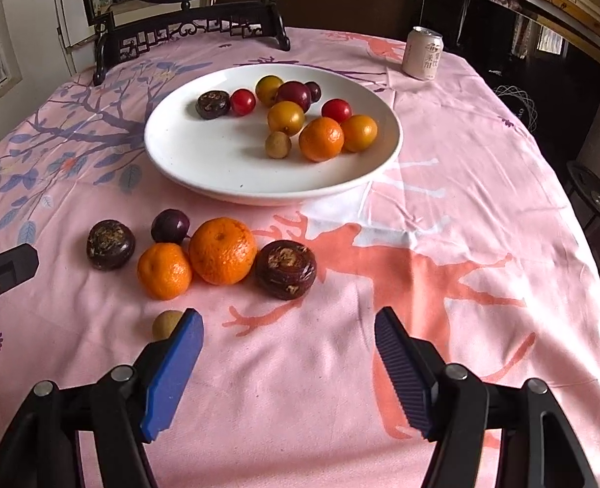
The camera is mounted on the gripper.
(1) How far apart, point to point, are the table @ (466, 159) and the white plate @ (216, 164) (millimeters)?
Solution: Roughly 268 millimeters in a straight line.
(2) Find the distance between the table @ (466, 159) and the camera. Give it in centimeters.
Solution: About 29.6 centimeters from the camera.
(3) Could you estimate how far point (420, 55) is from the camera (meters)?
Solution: Estimated at 0.403 meters.
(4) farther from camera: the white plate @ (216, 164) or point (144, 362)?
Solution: The white plate @ (216, 164) is farther.
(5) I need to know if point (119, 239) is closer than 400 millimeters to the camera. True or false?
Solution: True
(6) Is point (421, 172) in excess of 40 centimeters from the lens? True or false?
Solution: False
